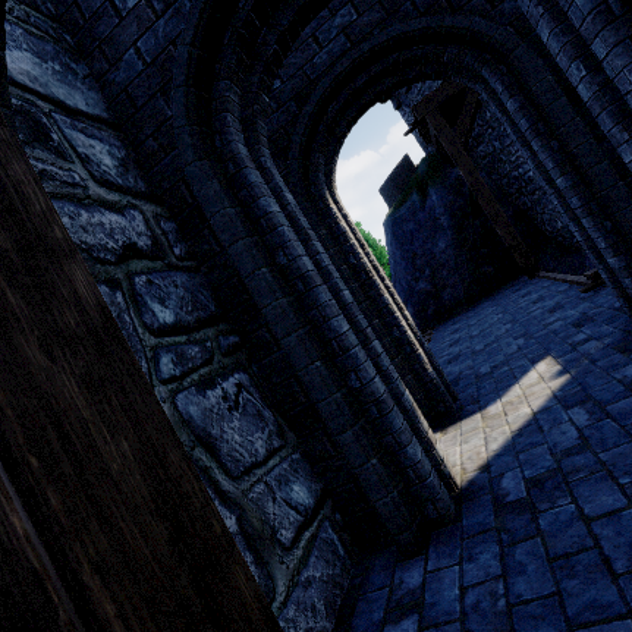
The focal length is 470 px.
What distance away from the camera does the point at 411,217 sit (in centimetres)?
1400

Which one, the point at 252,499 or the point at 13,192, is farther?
the point at 252,499

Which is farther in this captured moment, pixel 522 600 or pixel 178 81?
pixel 178 81

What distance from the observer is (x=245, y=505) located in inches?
84.7

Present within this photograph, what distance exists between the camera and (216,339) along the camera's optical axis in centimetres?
269

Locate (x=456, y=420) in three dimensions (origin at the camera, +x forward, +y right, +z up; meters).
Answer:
(4.32, 1.24, -0.93)

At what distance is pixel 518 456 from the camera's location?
299cm

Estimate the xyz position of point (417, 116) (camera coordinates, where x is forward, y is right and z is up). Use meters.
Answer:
(11.99, 2.47, 4.97)

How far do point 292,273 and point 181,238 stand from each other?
80 cm

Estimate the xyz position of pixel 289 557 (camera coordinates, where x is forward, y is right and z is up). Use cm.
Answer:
(224, -13, -116)

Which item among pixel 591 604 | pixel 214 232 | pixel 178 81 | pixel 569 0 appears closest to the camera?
pixel 591 604

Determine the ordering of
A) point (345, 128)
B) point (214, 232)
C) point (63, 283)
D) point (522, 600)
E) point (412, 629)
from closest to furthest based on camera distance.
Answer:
point (63, 283) → point (522, 600) → point (412, 629) → point (214, 232) → point (345, 128)

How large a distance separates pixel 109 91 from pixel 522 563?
3.52m

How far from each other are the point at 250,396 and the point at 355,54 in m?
3.28

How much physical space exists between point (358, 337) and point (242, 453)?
1.10 meters

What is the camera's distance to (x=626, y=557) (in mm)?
1779

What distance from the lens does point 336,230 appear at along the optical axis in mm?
4674

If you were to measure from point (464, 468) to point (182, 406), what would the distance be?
2045 mm

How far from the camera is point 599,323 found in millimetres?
4898

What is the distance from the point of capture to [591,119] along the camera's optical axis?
13.3 feet

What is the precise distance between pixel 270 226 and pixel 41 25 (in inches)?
76.5

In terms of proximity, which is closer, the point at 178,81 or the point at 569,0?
the point at 569,0

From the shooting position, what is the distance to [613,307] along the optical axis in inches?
204
